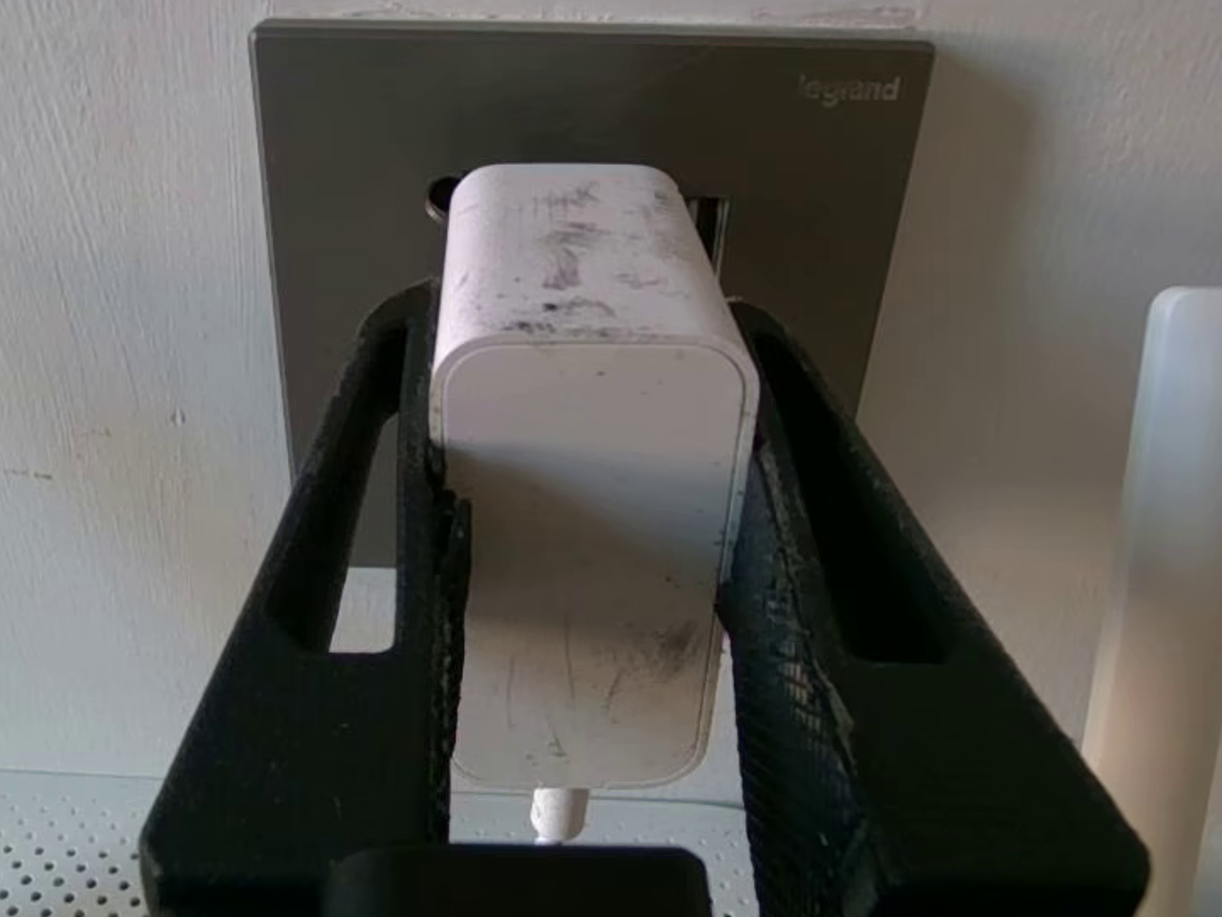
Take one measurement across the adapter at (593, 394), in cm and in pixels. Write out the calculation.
Physical size: about 7.1 cm
Endpoints: (593, 165), (593, 789)
Apparent size = 789 - 165 = 624 px
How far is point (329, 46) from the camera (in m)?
0.146
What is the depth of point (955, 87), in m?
0.151
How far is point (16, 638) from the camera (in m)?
0.207
